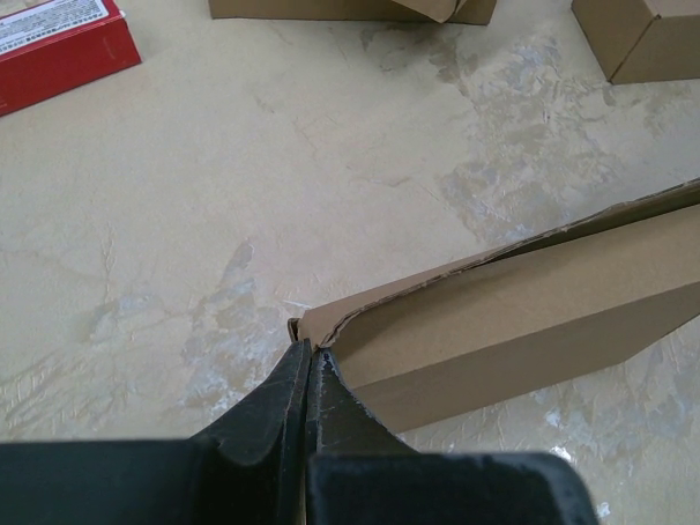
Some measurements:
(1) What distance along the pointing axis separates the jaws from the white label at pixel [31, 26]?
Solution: About 29.5 cm
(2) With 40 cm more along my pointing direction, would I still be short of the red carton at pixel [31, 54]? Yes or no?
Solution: No
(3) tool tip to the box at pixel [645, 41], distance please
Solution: About 38.3 cm
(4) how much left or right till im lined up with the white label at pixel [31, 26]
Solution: Left: 22.5 cm
